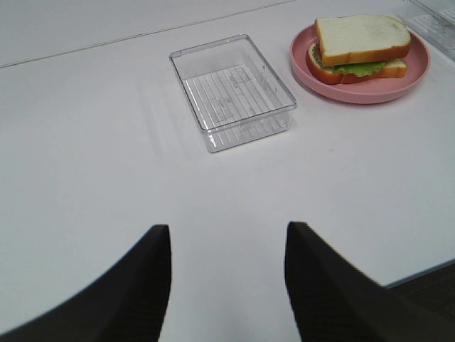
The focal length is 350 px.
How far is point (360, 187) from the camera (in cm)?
42.6
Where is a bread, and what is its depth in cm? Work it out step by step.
Location: (359, 38)
Endpoints: (319, 42), (410, 33)
Size in the image = √((410 - 319)² + (42 - 33)²) = 91 px
True size ≈ 13.3 cm
Distance from the camera = focal length × true size / size in the image = 350 × 13.3 / 91 = 51.2 cm
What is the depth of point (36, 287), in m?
0.37
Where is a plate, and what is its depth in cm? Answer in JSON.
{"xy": [378, 90], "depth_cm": 52.8}
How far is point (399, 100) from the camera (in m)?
0.52
